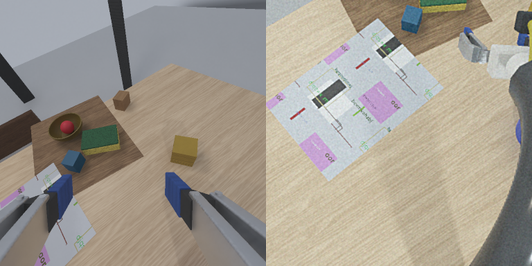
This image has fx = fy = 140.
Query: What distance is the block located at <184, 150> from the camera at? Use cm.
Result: approximately 30 cm
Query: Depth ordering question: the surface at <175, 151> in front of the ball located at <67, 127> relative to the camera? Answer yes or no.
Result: yes
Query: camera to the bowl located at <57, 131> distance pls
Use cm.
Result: approximately 41 cm
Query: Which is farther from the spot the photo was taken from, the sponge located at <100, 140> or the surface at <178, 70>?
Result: the surface at <178, 70>
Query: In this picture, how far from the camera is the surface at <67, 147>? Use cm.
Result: approximately 39 cm
